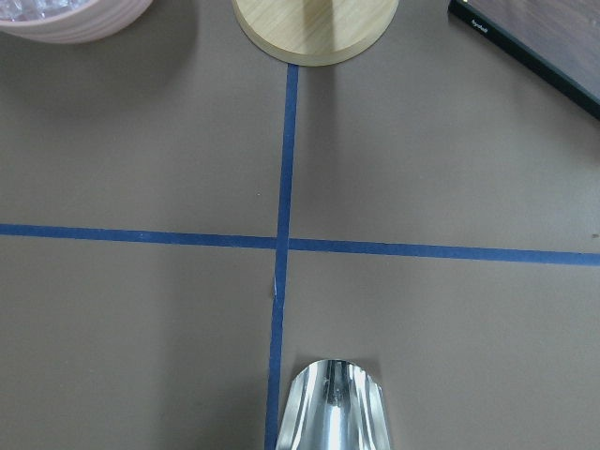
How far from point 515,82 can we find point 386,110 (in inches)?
4.44

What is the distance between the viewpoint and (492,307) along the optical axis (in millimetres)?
360

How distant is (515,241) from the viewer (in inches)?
14.31

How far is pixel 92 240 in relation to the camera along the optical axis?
382mm

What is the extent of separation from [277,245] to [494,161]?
19.8cm

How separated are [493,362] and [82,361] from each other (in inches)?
13.66

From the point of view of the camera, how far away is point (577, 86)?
0.359 m

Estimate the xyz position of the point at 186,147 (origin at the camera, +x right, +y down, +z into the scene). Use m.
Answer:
(-0.102, -0.067, 0.384)

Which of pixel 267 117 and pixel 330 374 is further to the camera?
pixel 267 117

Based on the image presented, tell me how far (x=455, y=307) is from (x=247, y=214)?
0.193 m

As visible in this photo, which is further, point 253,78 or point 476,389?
point 253,78

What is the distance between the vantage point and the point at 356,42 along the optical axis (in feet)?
1.225

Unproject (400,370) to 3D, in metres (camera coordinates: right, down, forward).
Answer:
(0.083, 0.122, 0.360)

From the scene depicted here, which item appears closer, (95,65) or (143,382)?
(143,382)

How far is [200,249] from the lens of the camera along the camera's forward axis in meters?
0.376

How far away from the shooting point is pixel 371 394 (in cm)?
34.8

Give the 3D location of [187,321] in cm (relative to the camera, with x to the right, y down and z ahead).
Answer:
(-9.7, 8.4, 37.2)

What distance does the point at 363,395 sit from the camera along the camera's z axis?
347 millimetres

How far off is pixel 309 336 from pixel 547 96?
289 millimetres

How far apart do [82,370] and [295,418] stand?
0.616ft

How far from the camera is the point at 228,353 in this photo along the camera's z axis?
36.8 centimetres
